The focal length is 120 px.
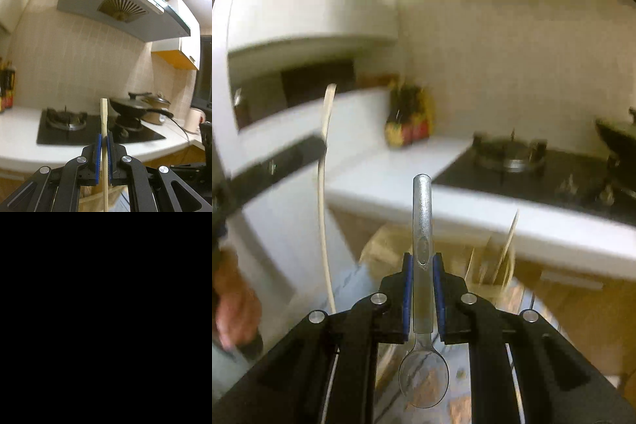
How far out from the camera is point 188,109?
0.99m

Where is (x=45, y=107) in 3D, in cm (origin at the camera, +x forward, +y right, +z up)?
(79.4, -44.2, -0.9)

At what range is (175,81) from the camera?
135.0 cm

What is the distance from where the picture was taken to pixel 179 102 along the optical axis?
50.76 inches

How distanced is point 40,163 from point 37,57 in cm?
71.1

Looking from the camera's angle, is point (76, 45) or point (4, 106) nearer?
point (4, 106)

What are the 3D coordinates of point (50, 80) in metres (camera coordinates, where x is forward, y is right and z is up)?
(0.771, -0.395, 0.184)

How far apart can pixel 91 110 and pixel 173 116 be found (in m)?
1.06

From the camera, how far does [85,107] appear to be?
0.94 metres

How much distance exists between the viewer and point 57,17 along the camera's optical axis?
25.69 inches

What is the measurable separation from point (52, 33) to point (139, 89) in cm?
92.8

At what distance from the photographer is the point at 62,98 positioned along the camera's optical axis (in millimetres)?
842

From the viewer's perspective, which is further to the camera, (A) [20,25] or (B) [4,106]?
(A) [20,25]

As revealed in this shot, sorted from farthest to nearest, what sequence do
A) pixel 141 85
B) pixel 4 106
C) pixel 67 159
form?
1. pixel 141 85
2. pixel 4 106
3. pixel 67 159

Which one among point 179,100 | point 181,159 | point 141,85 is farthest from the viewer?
point 179,100

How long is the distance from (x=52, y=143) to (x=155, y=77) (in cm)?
119.2

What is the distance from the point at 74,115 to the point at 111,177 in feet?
1.98

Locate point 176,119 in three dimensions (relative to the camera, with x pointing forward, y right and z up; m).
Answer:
(1.293, 0.888, -0.167)

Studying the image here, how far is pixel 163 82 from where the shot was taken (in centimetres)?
128.4

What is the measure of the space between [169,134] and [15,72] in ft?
3.81

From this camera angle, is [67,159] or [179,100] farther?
[179,100]

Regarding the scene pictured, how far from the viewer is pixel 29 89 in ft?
2.34

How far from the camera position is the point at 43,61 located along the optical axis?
713mm
